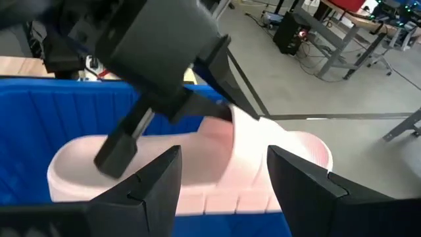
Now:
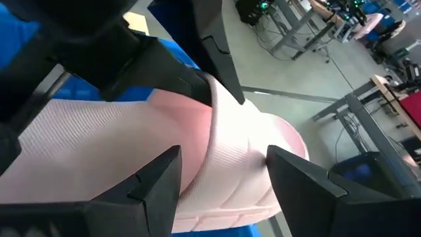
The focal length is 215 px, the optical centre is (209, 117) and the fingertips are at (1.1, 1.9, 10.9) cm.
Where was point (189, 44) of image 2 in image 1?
[215, 87]
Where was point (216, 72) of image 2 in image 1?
[234, 100]
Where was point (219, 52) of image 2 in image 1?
[232, 89]
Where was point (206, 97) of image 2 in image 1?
[229, 118]
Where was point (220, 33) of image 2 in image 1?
[230, 78]
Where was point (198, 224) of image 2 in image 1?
[238, 203]
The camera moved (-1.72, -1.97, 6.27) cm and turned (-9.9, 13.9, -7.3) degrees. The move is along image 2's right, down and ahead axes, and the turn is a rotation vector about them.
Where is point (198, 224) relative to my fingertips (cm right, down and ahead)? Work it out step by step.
Match in image 1: (238, 203)
Lens distortion: small
With the camera's turn undone = (238, 203) rotated by (9.9, -13.9, 7.3) degrees = (177, 162)
Shift in y = 162 - 224 = -62 px
Pixels from centre = 162 - 117 = 45 px
Depth = (focal length * move down - pixels from centre * move ahead) / shift = (215 * (-1.97) - 45 * 6.27) / (-62) = (-423.55 - 282.15) / (-62) = -705.7 / (-62) = 11.4 cm
Right of the camera = (x - centre x) * depth / focal length = (198 - 209) * 11.4 / 215 = -0.6 cm
Down from the camera = (y - centre y) * depth / focal length = (224 - 117) * 11.4 / 215 = 5.7 cm
Offset = (right, down, depth) - fingertips = (-0.6, 5.7, 11.4) - (1.1, 1.9, 10.9) = (-1.7, 3.8, 0.5) cm
Would closing now pinch that exact spot? no
